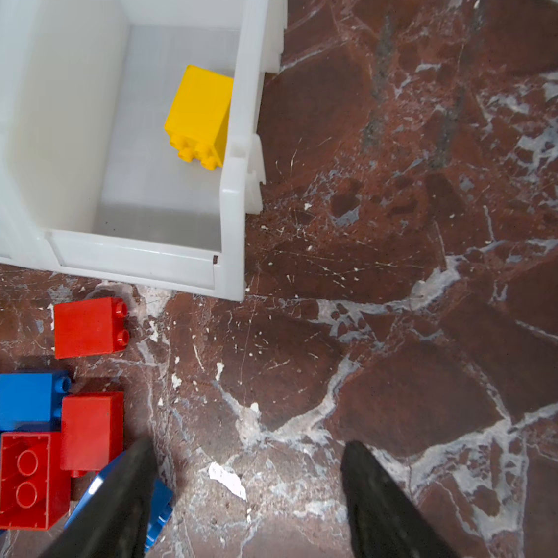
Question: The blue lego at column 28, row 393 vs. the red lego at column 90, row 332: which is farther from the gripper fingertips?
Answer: the blue lego

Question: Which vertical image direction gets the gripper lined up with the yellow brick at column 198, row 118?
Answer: up

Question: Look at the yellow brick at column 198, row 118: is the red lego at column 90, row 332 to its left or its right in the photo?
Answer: left

